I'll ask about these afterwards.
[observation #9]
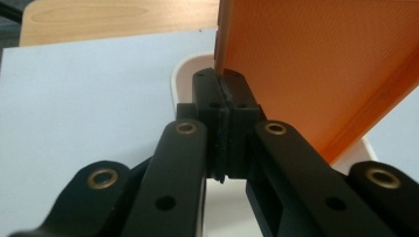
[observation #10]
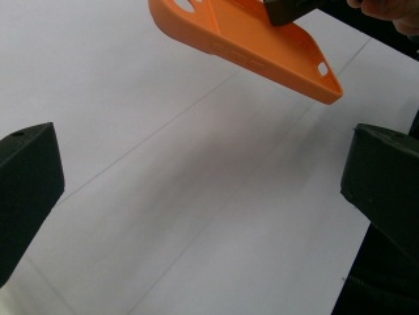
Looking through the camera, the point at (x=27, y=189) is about 0.066 metres away.
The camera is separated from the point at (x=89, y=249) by 0.191 metres.
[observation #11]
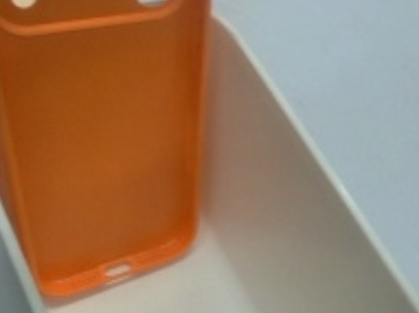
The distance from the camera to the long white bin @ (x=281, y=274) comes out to 0.185 metres.
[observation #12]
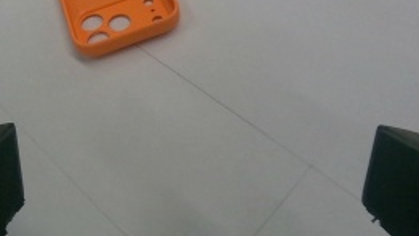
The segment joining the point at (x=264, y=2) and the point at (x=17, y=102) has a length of 0.182 metres.
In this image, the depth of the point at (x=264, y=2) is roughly 0.251 metres.
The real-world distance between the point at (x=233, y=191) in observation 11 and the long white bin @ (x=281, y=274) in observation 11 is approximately 0.039 metres.
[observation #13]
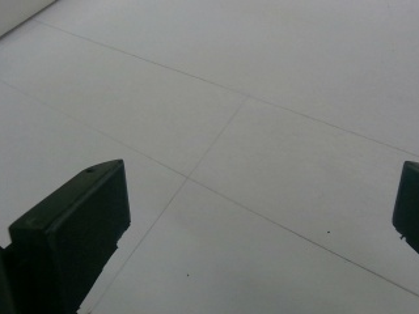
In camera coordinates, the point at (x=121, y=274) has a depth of 0.189 metres.
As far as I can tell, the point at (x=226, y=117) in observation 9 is 0.087 metres from the camera.
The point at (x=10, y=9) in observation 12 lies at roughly 0.250 metres from the camera.
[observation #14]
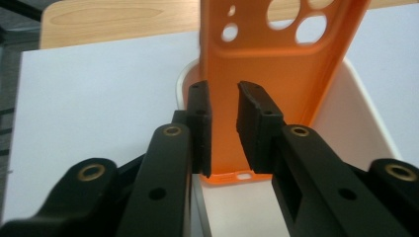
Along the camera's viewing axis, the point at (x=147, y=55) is 0.226 metres out.
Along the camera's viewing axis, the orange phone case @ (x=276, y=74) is 0.122 metres out.
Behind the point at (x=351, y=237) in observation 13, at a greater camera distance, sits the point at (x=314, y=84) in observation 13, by 0.072 metres.
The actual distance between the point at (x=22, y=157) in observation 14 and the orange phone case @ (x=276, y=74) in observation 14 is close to 0.210 metres.
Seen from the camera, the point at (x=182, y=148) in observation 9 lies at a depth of 0.070 metres.
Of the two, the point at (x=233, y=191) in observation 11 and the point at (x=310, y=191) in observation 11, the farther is the point at (x=233, y=191) in observation 11.
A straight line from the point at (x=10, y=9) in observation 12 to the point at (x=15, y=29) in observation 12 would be 0.024 metres long.
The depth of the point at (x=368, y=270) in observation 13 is 0.160 metres.
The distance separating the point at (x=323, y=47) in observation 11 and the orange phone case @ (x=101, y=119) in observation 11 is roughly 0.202 metres.
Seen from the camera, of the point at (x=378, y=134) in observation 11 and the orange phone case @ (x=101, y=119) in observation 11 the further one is the point at (x=378, y=134) in observation 11.
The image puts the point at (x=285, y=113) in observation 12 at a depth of 0.208 metres.
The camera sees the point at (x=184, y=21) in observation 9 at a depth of 0.309 metres.
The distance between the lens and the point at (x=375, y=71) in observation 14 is 0.236 metres.
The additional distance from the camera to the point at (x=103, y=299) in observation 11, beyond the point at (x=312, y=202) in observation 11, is 0.042 metres.
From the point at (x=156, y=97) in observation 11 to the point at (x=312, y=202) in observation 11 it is 0.067 metres.
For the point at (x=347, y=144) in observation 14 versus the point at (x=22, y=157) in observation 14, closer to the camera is the point at (x=347, y=144) in observation 14.
